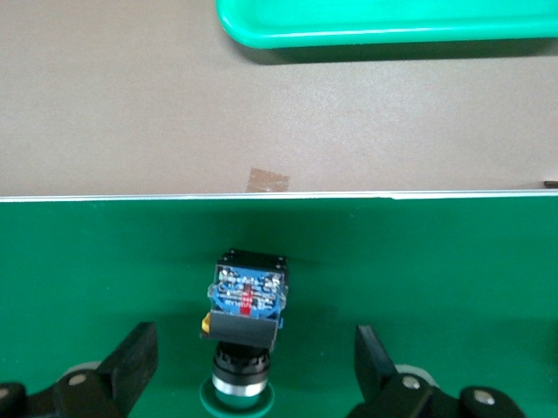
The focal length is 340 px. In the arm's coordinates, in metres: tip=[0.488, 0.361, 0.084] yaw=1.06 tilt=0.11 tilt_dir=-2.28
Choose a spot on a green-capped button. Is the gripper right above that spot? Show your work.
Green-capped button: pixel (245, 335)
Spot straight below the gripper: (259, 333)
Offset right in the image ≈ -0.004 m
Offset up in the image ≈ 0.005 m
Image right, in the arm's axes = (cos(yaw), sin(yaw)) = (cos(1.06), sin(1.06)) = (0.489, 0.872)
Image up, in the arm's axes = (-sin(yaw), cos(yaw)) = (-0.872, 0.489)
Move = offset right × image right + offset up × image up = -0.004 × (0.489, 0.872) + 0.005 × (-0.872, 0.489) = (-0.006, -0.001) m
Target = tip + move = (0.488, 0.361) + (-0.006, -0.001) = (0.482, 0.360) m
Length of the move = √((-0.006)² + (-0.001)²) = 0.006 m
Lined up (within 0.02 m)? 0.006 < 0.02, so yes
